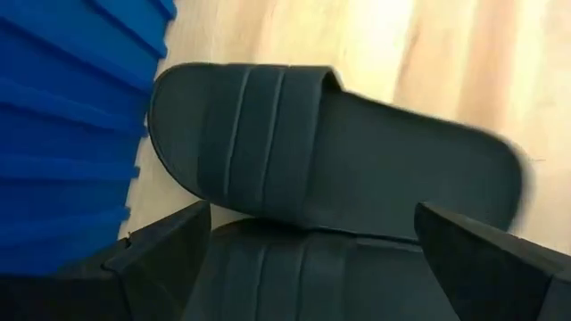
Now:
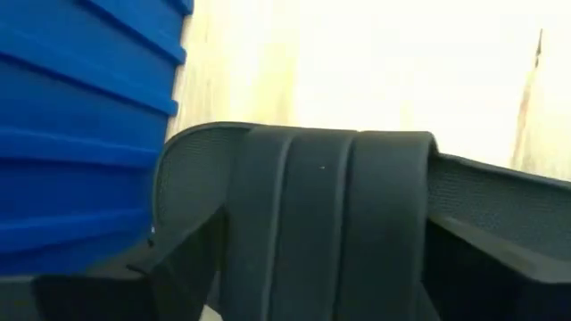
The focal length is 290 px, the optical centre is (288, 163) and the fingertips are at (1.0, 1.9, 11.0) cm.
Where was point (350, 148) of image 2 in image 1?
[282, 80]
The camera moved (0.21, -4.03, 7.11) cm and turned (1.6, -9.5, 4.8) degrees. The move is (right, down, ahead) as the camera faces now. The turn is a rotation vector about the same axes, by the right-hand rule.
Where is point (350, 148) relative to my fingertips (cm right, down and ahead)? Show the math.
Same point in image 1: (282, 80)
Lens distortion: small
Corrected for the turn = (282, 80) rotated by (-1.6, 9.5, -4.8) degrees = (324, 87)
Parallax in y = 87 - 148 = -61 px
Pixels from centre = 87 - 163 = -76 px
Depth = (focal length · move down - pixels from centre · move ahead) / parallax = (290 · (-4.03) - (-76) · 7.11) / (-61) = (-1168.7 - (-540.36)) / (-61) = -628.34 / (-61) = 10.3 cm
Right of the camera = (x - centre x) · depth / focal length = (350 - 288) · 10.3 / 290 = 2.2 cm
Down from the camera = (y - centre y) · depth / focal length = (148 - 163) · 10.3 / 290 = -0.5 cm
From the fingertips = (right, down, depth) - fingertips = (2.2, -0.5, 10.3) - (1.0, 1.9, 11.0) = (1.2, -2.4, -0.7) cm
Between the fingers? no
